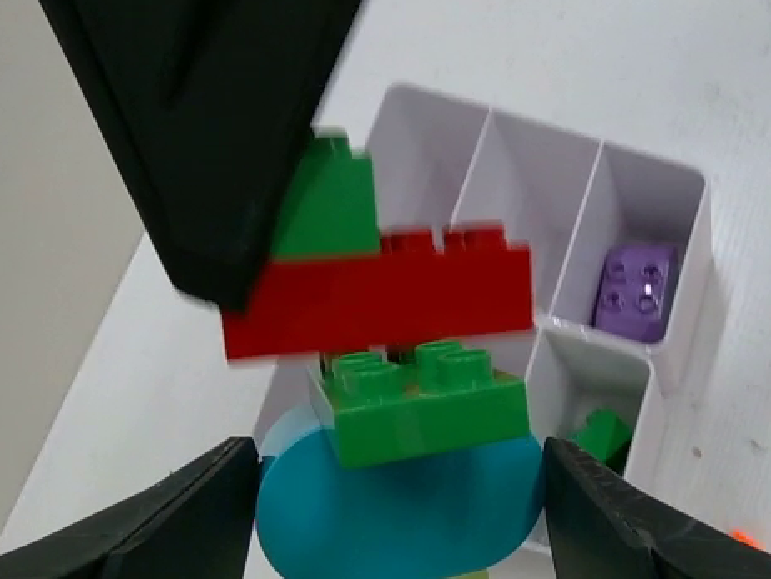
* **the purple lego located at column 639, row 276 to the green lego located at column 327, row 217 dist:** 9.5in
